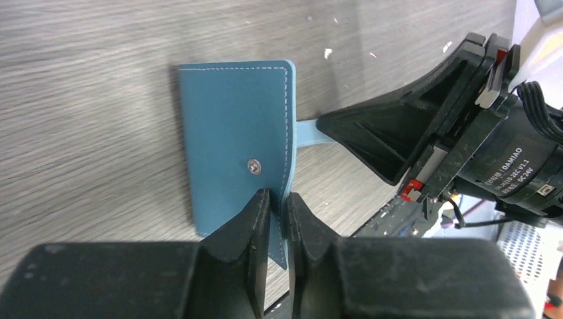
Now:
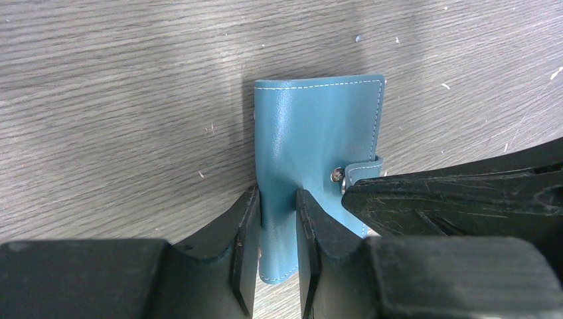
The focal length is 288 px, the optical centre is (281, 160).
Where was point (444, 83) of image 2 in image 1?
[371, 52]
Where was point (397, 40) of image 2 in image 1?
[335, 20]
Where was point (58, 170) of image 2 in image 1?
[118, 112]
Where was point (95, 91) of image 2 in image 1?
[142, 53]
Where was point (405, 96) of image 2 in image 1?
[346, 62]
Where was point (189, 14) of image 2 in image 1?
[200, 0]
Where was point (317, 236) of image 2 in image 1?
on the gripper
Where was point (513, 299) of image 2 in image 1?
on the gripper
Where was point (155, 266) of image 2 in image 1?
on the gripper
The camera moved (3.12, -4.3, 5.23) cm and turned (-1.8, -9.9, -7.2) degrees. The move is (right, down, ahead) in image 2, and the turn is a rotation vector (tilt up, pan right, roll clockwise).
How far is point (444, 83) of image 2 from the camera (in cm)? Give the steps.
Same point in image 1: (371, 52)
Lens distortion: small
Without the rotation = (371, 52) rotated by (1.8, 9.9, 7.2) degrees = (446, 49)
Parallax in y = 49 − 83 = -34 px
Pixels from centre = 49 − 160 = -111 px
Depth = (focal length × move down − pixels from centre × move ahead) ÷ parallax = (288 × (-4.3) − (-111) × 5.23) ÷ (-34) = (-1238.4 − (-580.53)) ÷ (-34) = -657.87 ÷ (-34) = 19.3 cm
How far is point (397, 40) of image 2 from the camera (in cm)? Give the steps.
Same point in image 1: (335, 20)
Lens distortion: small
Without the rotation = (335, 20) rotated by (1.8, 9.9, 7.2) degrees = (409, 12)
Parallax in y = 12 − 40 = -28 px
Pixels from centre = 12 − 160 = -148 px
Depth = (focal length × move down − pixels from centre × move ahead) ÷ parallax = (288 × (-4.3) − (-148) × 5.23) ÷ (-28) = (-1238.4 − (-774.04)) ÷ (-28) = -464.36 ÷ (-28) = 16.6 cm
